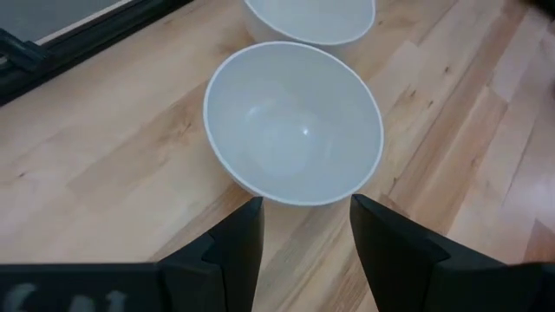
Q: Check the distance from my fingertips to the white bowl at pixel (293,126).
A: Approx. 0.190m.
